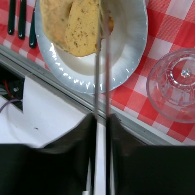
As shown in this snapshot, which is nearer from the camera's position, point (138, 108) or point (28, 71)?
point (138, 108)

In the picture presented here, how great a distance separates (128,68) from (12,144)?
22.3 cm

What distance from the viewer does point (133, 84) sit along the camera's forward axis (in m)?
0.277

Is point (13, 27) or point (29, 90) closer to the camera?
point (13, 27)

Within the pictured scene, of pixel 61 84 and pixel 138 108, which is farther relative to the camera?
pixel 61 84

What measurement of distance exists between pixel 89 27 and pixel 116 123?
0.143 m

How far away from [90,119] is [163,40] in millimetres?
182

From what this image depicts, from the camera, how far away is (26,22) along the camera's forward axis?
0.356m

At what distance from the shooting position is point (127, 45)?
0.773ft

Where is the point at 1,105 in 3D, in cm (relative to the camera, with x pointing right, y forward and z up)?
(-31.1, 53.3, -2.7)

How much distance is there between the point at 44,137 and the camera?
47.6cm

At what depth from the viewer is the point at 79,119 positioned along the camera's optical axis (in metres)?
0.377

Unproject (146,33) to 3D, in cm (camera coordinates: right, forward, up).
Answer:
(6.7, 21.0, 8.7)

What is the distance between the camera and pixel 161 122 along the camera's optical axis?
271mm

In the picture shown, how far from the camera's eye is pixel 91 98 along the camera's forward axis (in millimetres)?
341

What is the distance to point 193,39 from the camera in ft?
0.703

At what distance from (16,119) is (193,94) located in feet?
1.629
